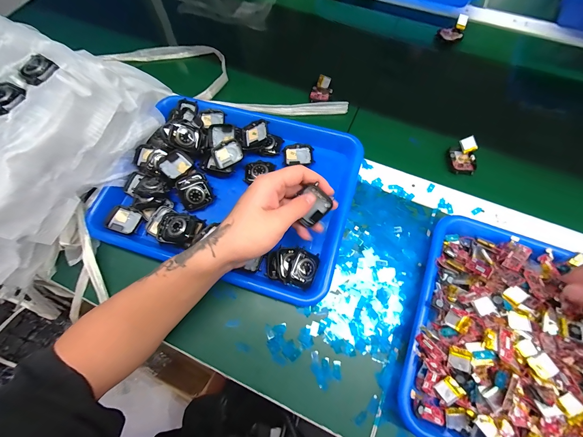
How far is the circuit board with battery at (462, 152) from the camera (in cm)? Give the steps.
Edges: (470, 135), (470, 175)
Physical size ≈ 5.9 cm
Size in the image = 175 - 135 = 40 px
Focal length ≈ 260 px
Depth = focal length × physical size / size in the image = 260 × 5.9 / 40 = 38.4 cm
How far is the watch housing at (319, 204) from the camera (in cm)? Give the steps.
Edges: (299, 222), (327, 194)
Physical size ≈ 4.3 cm
Size in the image = √((327 - 299)² + (222 - 194)²) = 40 px
Depth = focal length × physical size / size in the image = 260 × 4.3 / 40 = 27.9 cm
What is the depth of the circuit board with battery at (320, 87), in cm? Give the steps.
Edges: (321, 74), (321, 101)
Physical size ≈ 4.7 cm
Size in the image = 101 - 74 = 27 px
Depth = focal length × physical size / size in the image = 260 × 4.7 / 27 = 45.3 cm
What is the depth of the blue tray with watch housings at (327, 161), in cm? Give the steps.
Edges: (99, 192), (334, 269)
Physical size ≈ 34.8 cm
Size in the image = √((334 - 99)² + (269 - 192)²) = 247 px
Depth = focal length × physical size / size in the image = 260 × 34.8 / 247 = 36.6 cm
